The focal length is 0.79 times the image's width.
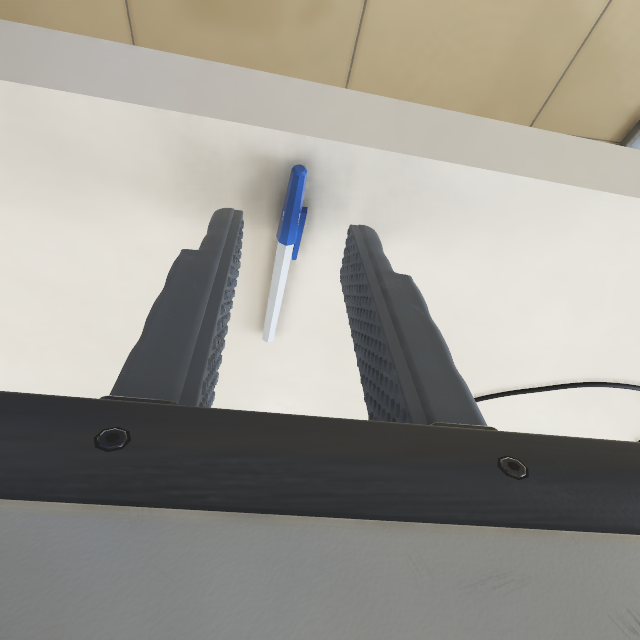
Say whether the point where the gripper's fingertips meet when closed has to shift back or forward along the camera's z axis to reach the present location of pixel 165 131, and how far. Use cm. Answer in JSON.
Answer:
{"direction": "back", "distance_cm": 2.2}

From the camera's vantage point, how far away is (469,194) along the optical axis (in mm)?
209

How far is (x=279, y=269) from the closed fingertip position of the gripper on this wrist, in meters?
0.04

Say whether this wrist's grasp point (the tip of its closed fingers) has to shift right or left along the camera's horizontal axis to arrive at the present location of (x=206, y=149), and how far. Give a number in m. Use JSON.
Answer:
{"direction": "left", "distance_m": 0.032}

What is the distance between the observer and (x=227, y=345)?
34.0 cm

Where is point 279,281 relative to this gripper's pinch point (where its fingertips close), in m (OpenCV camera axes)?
(-0.009, 0.011, 0.048)

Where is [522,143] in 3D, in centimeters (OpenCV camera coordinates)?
(8.3, -7.2, 20.9)

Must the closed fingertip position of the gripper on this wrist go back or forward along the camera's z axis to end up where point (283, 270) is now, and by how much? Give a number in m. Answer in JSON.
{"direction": "forward", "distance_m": 0.040}

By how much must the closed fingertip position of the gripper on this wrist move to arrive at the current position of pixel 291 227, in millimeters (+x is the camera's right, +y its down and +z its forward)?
(-1, -9, 10)

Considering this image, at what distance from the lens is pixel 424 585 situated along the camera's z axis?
0.06 meters

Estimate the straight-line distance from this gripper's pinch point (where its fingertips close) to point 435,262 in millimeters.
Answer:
81

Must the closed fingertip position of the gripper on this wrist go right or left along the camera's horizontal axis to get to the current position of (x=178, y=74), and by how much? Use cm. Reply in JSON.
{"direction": "left", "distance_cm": 4.0}

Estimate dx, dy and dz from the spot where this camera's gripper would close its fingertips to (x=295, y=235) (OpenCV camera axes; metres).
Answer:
(0.000, -0.007, 0.016)

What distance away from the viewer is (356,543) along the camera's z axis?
0.06m

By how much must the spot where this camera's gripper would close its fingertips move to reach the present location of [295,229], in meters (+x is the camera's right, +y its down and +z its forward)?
(0.000, -0.008, 0.012)

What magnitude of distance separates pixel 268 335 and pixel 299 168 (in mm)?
138

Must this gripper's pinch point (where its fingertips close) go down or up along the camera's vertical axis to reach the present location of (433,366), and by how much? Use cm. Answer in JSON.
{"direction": "down", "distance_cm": 4.1}

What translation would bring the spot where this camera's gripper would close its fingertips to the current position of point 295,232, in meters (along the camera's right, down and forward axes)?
(0.000, -0.008, 0.014)
